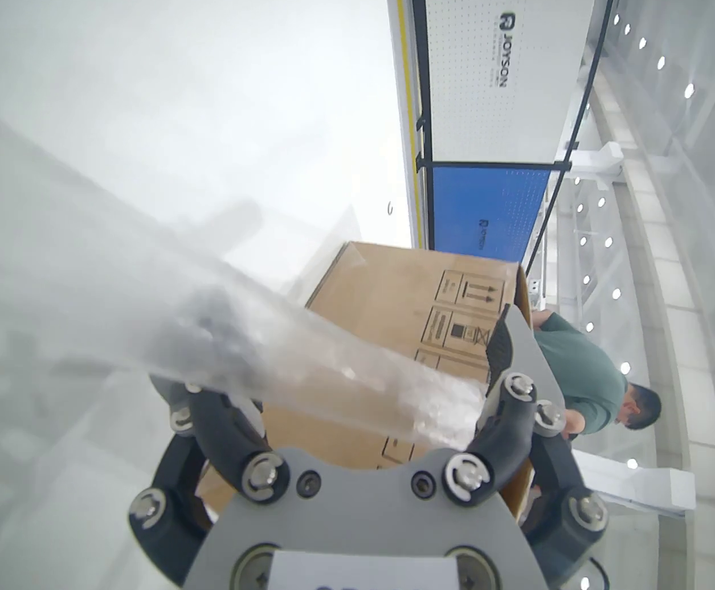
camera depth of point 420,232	2786 millimetres
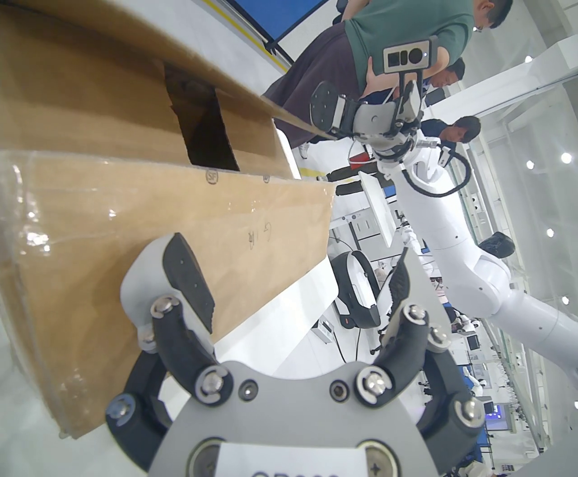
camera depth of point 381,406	53 millimetres
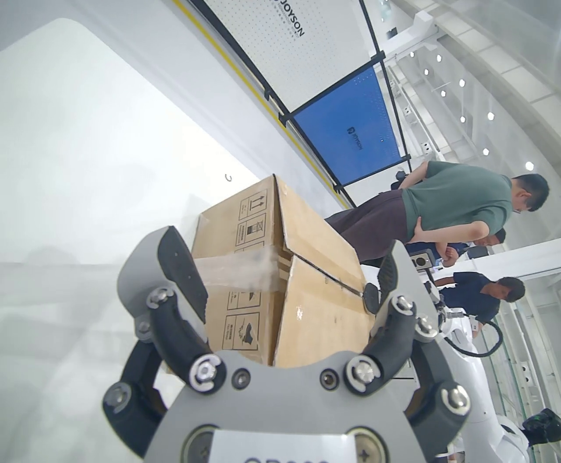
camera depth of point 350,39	1706 millimetres
